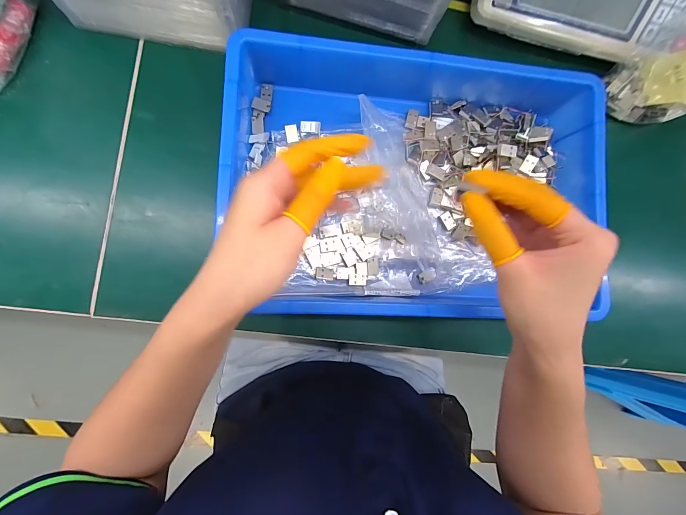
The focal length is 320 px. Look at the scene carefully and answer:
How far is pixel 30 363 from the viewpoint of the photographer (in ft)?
4.00

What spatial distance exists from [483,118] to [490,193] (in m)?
0.19

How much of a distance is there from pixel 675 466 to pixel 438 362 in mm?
1372

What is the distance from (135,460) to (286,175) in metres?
0.25

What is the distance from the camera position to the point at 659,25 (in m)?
0.35

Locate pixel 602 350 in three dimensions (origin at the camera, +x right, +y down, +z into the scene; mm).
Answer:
(319, 114, 398)

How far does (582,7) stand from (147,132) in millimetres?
476

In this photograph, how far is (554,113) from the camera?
36.7cm

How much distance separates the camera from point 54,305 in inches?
12.04

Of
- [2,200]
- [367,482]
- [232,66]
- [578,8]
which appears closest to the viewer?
[367,482]

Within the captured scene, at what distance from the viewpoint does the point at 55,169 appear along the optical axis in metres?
0.31

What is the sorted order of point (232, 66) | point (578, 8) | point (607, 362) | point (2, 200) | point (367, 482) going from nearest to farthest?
point (367, 482) < point (232, 66) < point (2, 200) < point (578, 8) < point (607, 362)

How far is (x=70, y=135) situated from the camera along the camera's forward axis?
0.32 metres

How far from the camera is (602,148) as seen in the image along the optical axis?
0.32m

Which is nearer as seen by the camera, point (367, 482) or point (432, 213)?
point (367, 482)

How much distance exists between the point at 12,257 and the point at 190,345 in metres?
0.25

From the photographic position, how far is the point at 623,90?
36.5cm

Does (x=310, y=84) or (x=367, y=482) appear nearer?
(x=367, y=482)

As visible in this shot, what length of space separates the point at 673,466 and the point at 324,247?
1.70 m

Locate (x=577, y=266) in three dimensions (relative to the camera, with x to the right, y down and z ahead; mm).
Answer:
(139, 5, 193)

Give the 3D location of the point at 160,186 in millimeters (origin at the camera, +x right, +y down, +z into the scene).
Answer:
(-180, -70, 320)

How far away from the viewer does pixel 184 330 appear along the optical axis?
0.19 m
